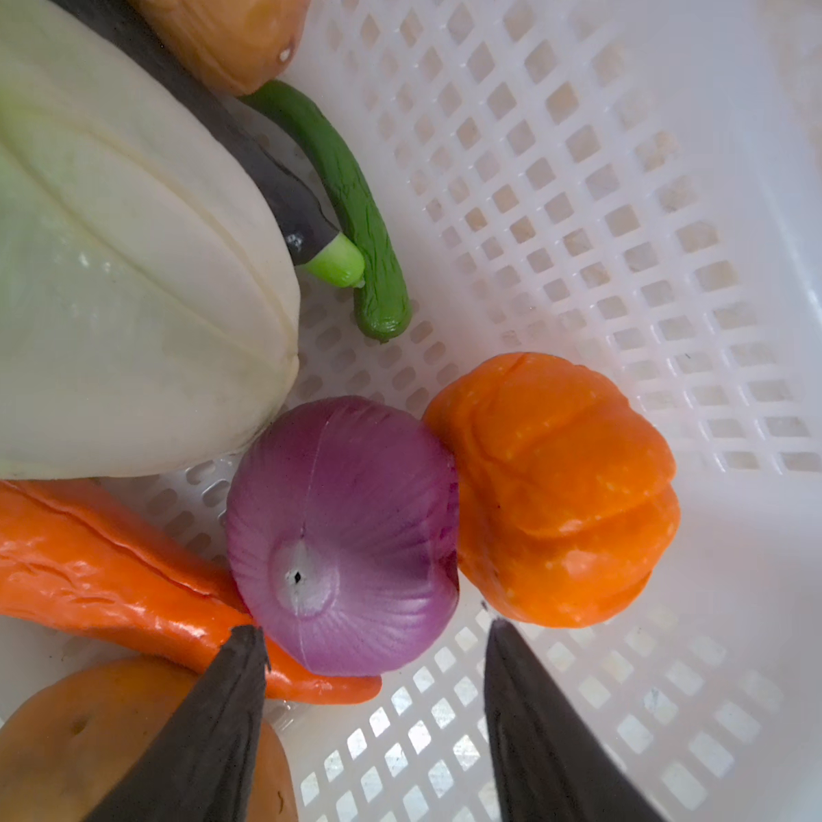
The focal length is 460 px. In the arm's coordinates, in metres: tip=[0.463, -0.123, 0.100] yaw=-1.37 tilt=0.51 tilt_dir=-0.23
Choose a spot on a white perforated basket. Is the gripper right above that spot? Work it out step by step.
White perforated basket: pixel (773, 355)
Spot straight below the gripper: (350, 618)
Offset right in the image: about 0.107 m
Offset up in the image: about 0.059 m
Image right, in the arm's axes = (cos(yaw), sin(yaw)) = (cos(-1.37), sin(-1.37)) = (0.199, -0.980)
Image up, in the arm's axes = (-sin(yaw), cos(yaw)) = (0.980, 0.199)
Move = offset right * image right + offset up * image up = 0.107 * (0.199, -0.980) + 0.059 * (0.980, 0.199) = (0.079, -0.093) m
Goal = tip + move = (0.463, -0.123) + (0.079, -0.093) = (0.542, -0.216) m
Distance to move = sqrt(0.079^2 + (-0.093)^2) = 0.122 m
Lined up (within 0.02 m)? 0.122 >= 0.02, so no
